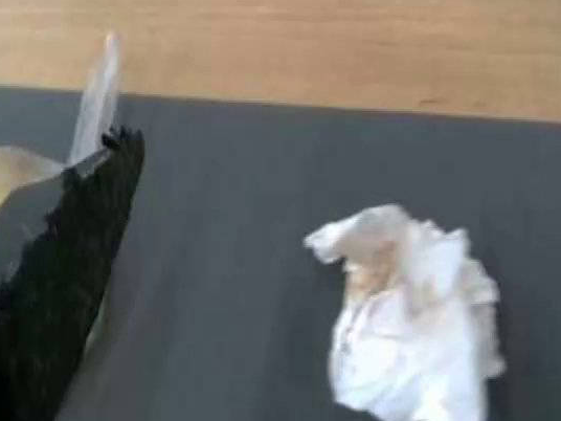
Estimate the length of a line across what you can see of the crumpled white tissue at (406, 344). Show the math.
Actual size ≈ 4.8 cm
Edge pixels: (329, 358), (497, 328)
Size in pixels = sqrt((497 - 329)^2 + (358 - 328)^2) = 171 px
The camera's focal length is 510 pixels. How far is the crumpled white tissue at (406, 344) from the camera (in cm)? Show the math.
Distance from the camera = focal length * actual size / size in pixels = 510 * 4.8 / 171 = 14.3 cm
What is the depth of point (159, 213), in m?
0.201
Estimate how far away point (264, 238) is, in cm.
19.1
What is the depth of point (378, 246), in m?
0.153
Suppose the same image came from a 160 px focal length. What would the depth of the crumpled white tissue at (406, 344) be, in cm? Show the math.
Distance from the camera = focal length * actual size / size in pixels = 160 * 4.8 / 171 = 4.5 cm
